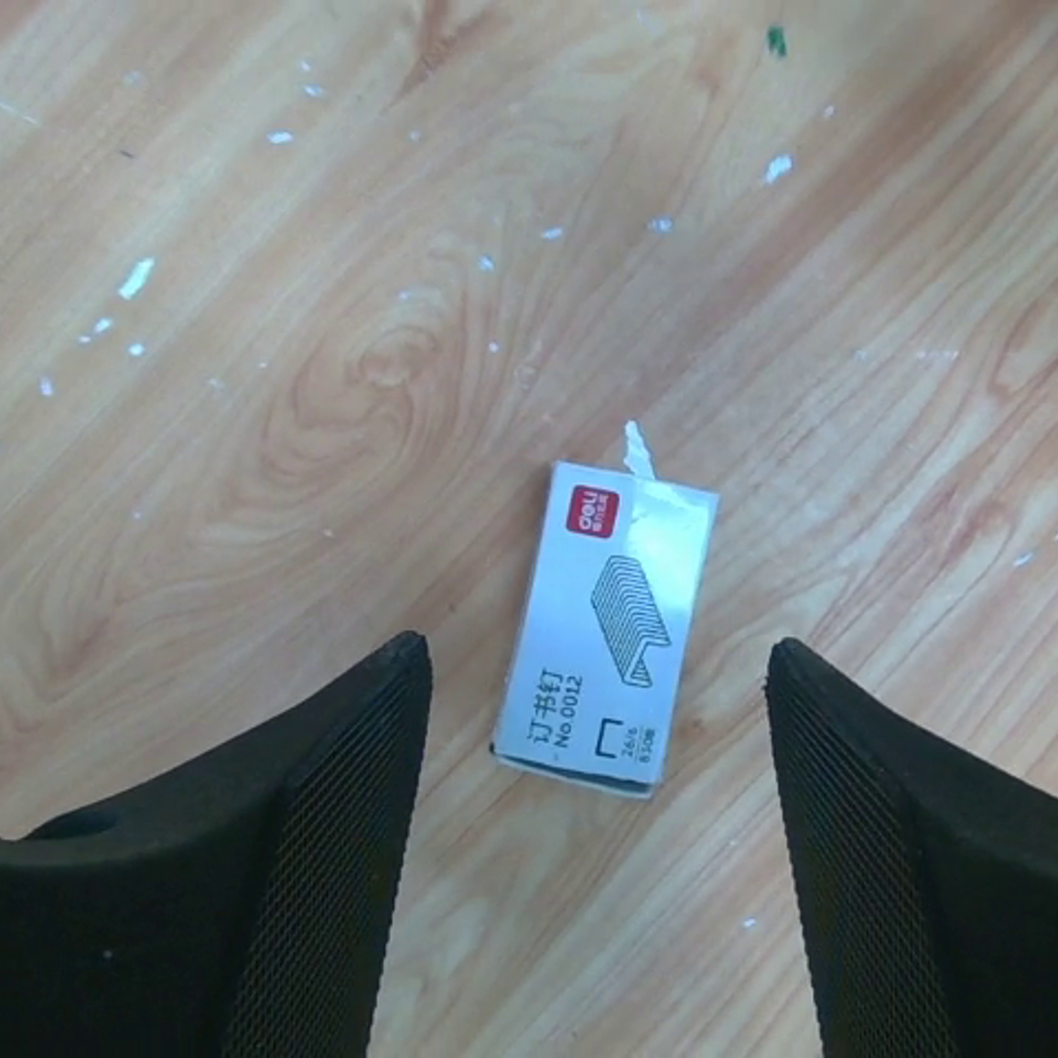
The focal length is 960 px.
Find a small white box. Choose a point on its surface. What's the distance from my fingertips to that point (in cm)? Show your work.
Where the fingertips would meet: at (596, 657), depth ≈ 14.9 cm
Small white box: at (594, 682), depth ≈ 17.0 cm
Ahead = object depth − fingertip depth = 17.0 − 14.9 = 2.1 cm
Right of the fingertips ≈ -0.1 cm
Down from the fingertips ≈ 0.7 cm
Distance = √(ahead² + right² + down²) = √(2.1² + (-0.1)² + 0.7²) = 2.2 cm
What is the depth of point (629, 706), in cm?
17.1
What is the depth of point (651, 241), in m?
0.186
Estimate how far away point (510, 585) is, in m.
0.185
